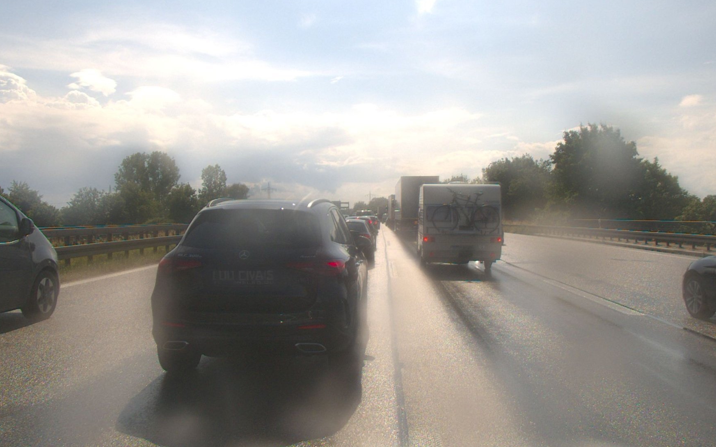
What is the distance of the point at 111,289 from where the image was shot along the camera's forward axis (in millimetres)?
13668

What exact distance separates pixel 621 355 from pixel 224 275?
14.6ft

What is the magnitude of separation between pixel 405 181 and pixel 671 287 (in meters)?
30.5

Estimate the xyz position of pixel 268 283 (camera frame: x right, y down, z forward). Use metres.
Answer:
(-0.74, 0.48, 5.53)

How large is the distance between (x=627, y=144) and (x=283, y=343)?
183 feet

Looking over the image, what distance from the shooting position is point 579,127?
57.5m

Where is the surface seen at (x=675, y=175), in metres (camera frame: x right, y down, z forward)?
(26.59, -3.80, 55.62)

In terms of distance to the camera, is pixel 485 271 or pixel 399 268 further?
pixel 399 268

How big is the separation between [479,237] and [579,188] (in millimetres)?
44436

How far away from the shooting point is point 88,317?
32.6ft

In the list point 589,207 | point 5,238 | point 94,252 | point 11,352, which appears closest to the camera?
point 11,352

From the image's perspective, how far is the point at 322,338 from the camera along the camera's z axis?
17.5 feet

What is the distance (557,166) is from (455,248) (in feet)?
140

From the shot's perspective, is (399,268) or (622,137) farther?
(622,137)

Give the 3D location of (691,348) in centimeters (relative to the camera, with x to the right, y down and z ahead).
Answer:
(394, 141, 788)

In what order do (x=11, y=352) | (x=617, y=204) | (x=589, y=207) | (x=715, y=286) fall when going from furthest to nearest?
(x=589, y=207) → (x=617, y=204) → (x=715, y=286) → (x=11, y=352)

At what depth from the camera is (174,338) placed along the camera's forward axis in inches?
211

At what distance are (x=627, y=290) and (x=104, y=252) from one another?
13.6 meters

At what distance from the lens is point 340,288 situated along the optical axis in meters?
5.50

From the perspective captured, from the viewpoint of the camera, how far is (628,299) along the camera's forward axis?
486 inches

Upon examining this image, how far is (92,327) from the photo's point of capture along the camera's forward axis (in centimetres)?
896

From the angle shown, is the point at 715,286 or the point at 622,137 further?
the point at 622,137

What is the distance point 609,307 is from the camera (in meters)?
11.2
